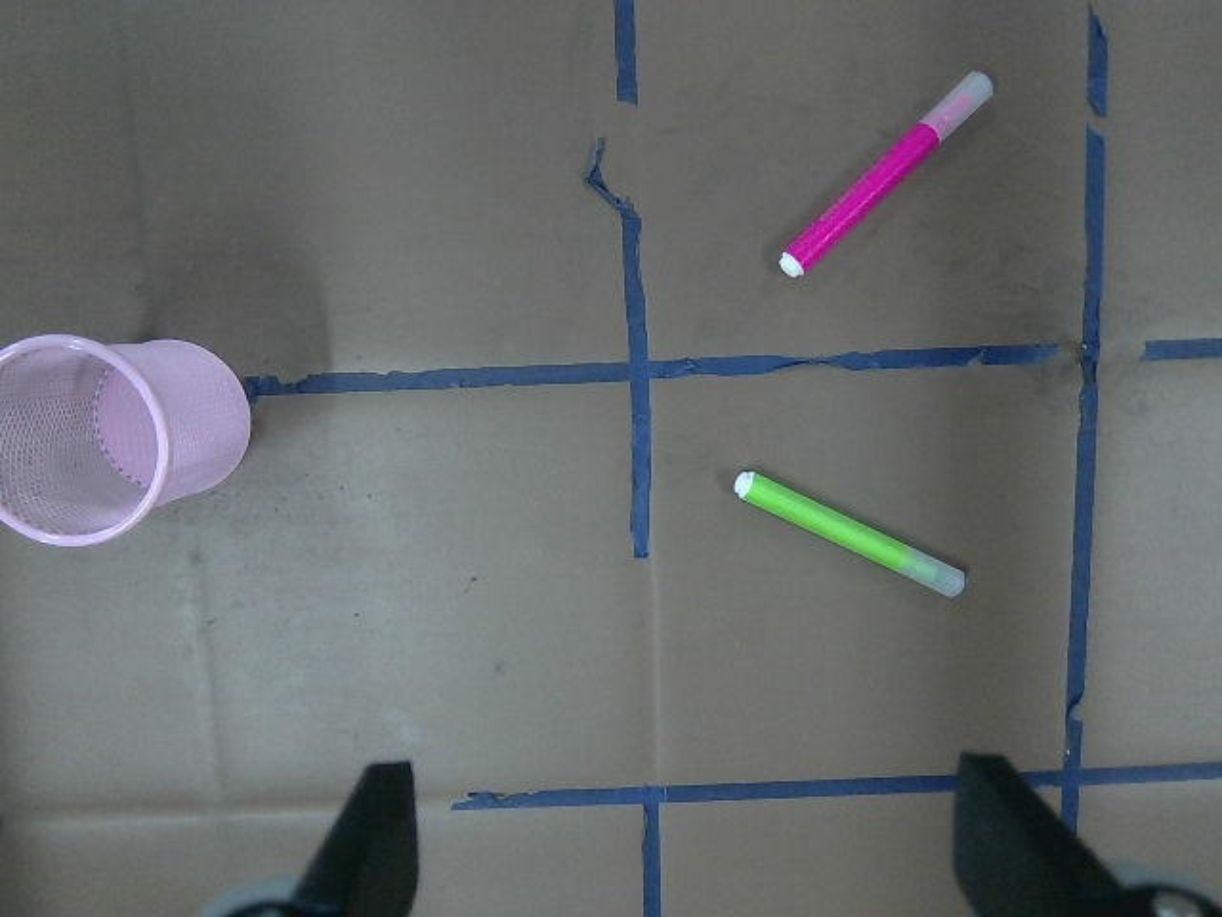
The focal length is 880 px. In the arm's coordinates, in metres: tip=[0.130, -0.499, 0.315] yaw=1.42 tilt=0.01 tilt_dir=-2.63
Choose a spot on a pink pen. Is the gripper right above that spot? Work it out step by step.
Pink pen: pixel (821, 237)
Going straight down, the gripper lands at: (643, 517)
Offset right in the picture: about 0.092 m
Offset up in the picture: about 0.143 m
Picture right, in the arm's axes = (cos(yaw), sin(yaw)) = (cos(1.42), sin(1.42)) = (0.150, 0.989)
Picture up, in the arm's axes = (-sin(yaw), cos(yaw)) = (-0.989, 0.150)
Move = offset right * picture right + offset up * picture up = 0.092 * (0.150, 0.989) + 0.143 * (-0.989, 0.150) = (-0.128, 0.112) m
New position = tip + move = (0.130, -0.499) + (-0.128, 0.112) = (0.002, -0.387) m
Distance to move = sqrt((-0.128)^2 + 0.112^2) = 0.170 m
Lined up (within 0.02 m)? 0.170 >= 0.02, so no
